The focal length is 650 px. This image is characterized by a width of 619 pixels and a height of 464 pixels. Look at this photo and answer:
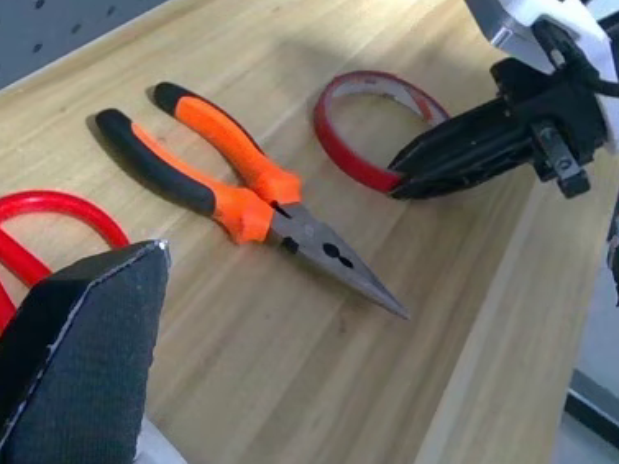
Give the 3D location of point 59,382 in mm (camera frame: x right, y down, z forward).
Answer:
(-26, 16, 69)

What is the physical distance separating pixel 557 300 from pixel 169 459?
0.206 metres

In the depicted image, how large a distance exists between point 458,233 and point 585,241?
3.38 inches

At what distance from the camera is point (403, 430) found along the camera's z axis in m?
0.253

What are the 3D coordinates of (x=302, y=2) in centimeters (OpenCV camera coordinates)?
(-0.5, -14.7, 40.8)

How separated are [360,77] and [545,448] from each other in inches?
8.62

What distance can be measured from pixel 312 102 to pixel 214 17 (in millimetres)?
78

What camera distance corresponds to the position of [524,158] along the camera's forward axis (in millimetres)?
318

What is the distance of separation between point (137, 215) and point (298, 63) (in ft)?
0.481

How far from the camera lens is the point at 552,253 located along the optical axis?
343mm

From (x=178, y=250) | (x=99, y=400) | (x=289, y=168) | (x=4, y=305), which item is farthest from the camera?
(x=289, y=168)

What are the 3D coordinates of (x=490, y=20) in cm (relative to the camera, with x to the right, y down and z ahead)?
(7.9, -9.3, 27.7)

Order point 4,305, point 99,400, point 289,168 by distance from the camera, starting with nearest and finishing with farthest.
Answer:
point 99,400 → point 4,305 → point 289,168

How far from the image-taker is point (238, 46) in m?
0.360

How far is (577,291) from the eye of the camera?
334 millimetres

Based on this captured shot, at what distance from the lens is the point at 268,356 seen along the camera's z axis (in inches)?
10.01

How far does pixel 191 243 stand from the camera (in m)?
0.273

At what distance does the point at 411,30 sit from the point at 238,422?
305 mm

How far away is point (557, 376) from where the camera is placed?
0.974 feet

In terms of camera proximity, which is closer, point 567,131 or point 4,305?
point 4,305

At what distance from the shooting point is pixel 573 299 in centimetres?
33.0

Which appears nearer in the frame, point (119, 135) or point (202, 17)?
point (119, 135)
